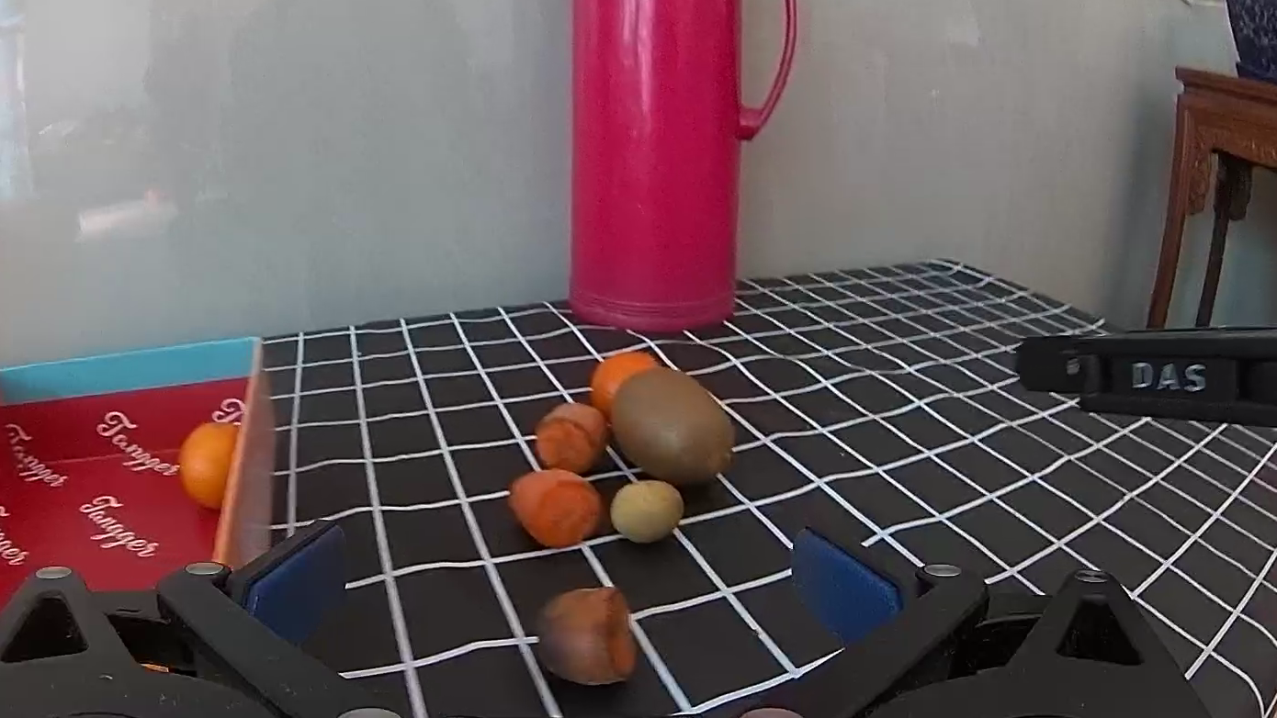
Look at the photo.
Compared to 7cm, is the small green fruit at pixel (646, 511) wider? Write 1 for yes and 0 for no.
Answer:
0
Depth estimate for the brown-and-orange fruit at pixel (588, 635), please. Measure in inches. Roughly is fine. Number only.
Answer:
7
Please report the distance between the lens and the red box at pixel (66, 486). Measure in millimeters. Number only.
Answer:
275
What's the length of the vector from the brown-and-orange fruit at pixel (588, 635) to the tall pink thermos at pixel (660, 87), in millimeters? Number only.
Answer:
376
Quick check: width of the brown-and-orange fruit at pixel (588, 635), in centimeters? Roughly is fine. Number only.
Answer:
3
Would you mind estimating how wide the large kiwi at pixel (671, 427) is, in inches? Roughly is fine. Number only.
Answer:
2
